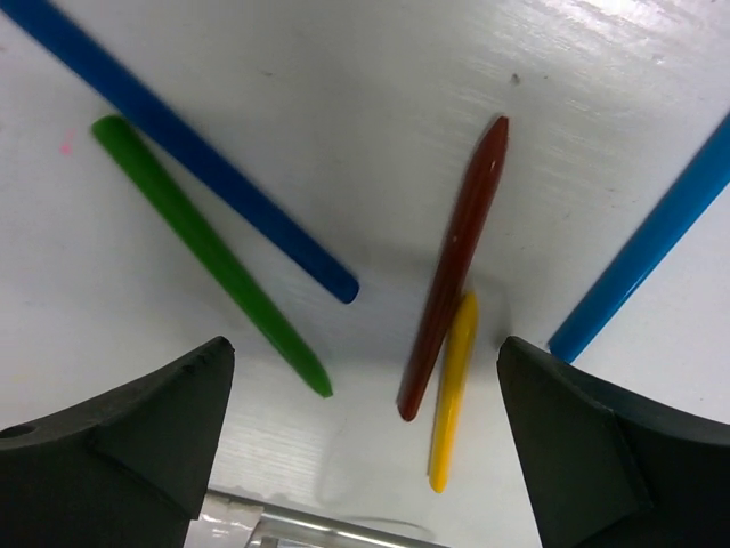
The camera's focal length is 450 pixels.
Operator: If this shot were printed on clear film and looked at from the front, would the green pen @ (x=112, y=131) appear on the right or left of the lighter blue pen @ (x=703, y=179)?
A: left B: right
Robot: A
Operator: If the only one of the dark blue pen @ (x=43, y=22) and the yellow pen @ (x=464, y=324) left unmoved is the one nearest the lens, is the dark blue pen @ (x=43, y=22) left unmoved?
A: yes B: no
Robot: A
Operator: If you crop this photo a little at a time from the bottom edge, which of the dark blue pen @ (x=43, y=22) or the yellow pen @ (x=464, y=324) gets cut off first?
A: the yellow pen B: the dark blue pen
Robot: A
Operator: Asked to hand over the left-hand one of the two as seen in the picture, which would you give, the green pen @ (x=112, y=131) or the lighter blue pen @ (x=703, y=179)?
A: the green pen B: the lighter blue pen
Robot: A
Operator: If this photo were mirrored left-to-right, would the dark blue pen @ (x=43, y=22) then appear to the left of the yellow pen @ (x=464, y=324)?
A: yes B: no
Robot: B
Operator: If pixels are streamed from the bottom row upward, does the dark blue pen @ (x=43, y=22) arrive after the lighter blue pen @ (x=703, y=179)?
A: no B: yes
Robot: B
